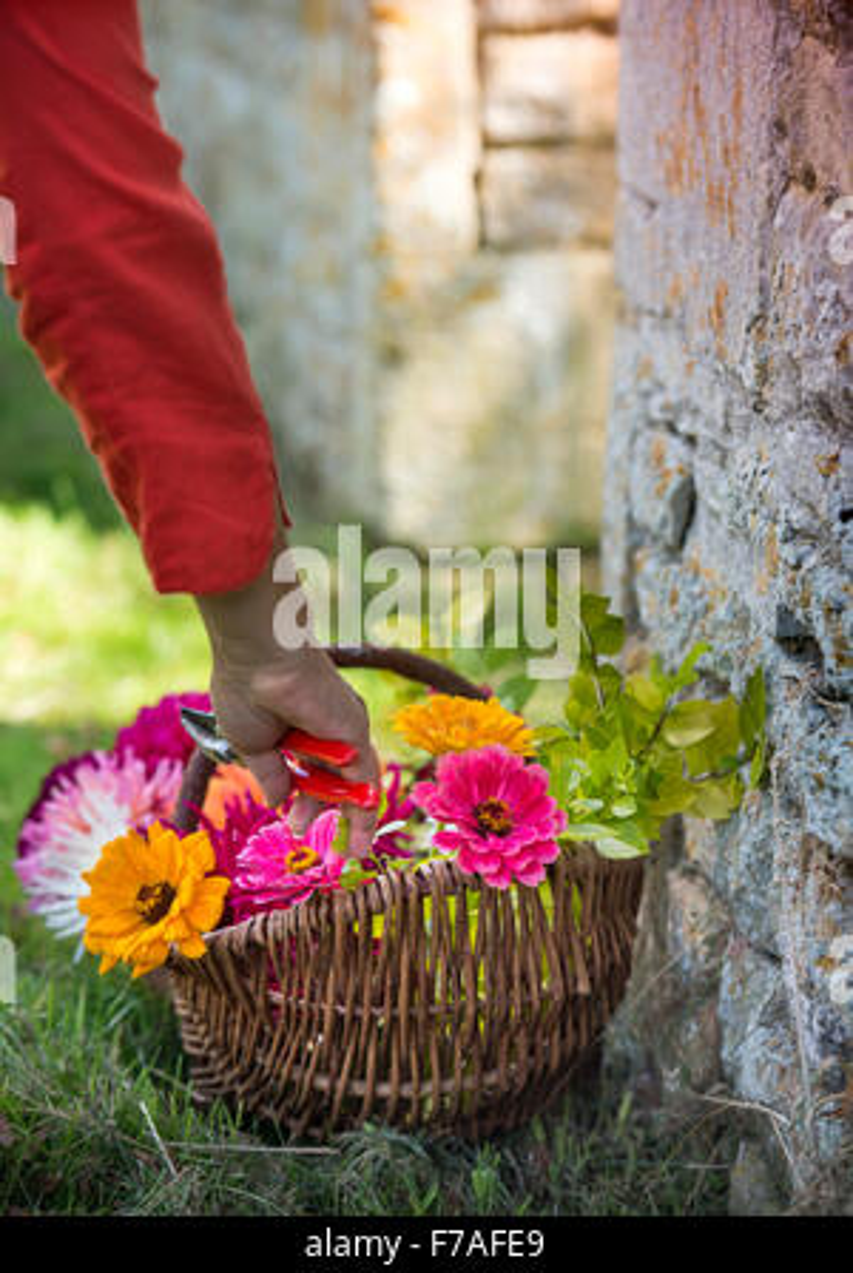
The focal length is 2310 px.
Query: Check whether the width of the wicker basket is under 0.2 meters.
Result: No
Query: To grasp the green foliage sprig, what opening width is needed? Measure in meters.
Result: That'd be about 0.12 meters.
